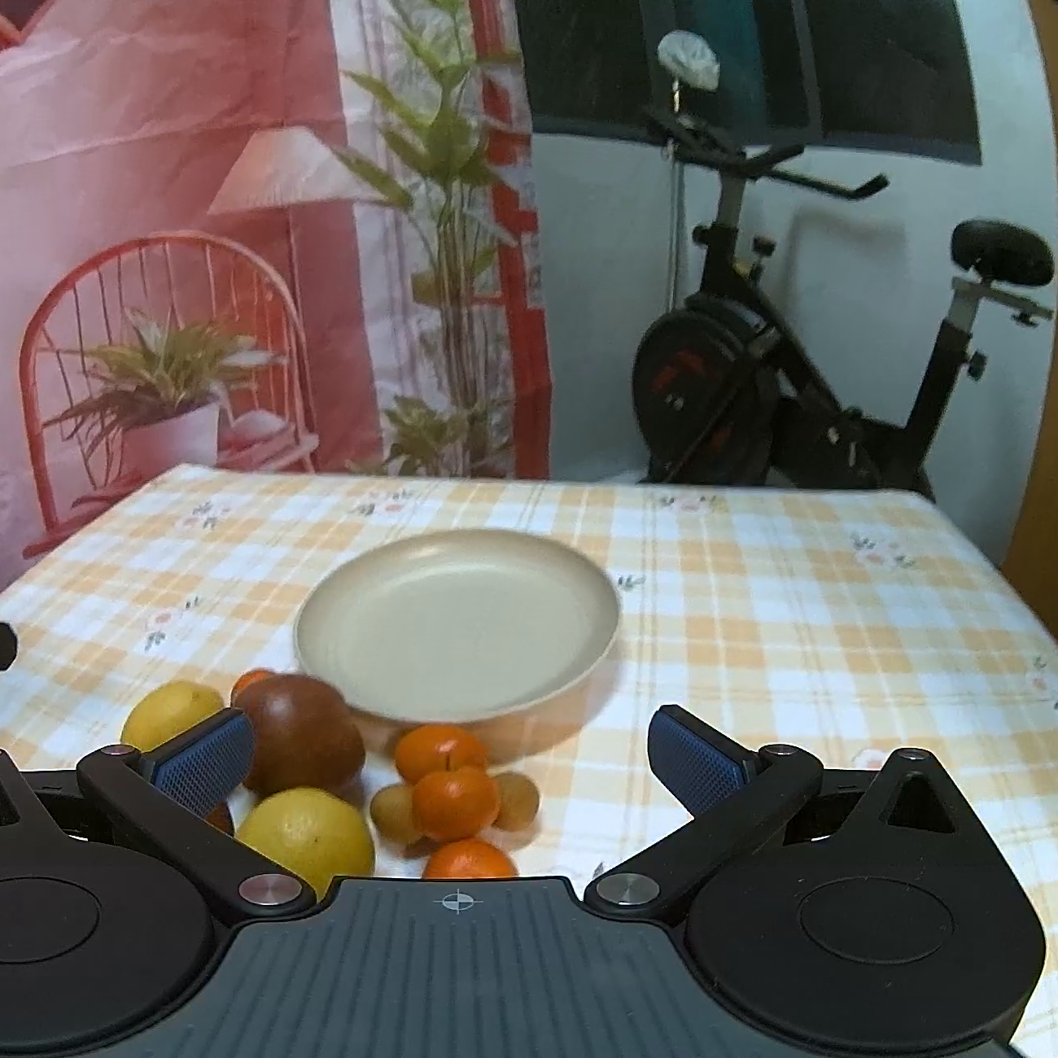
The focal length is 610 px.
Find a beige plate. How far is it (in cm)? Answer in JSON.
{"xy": [458, 626], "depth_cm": 38.5}
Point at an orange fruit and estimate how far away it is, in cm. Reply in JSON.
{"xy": [435, 747], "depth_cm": 26.4}
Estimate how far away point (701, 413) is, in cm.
134.5
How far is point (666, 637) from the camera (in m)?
0.359
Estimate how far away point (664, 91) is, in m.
1.320
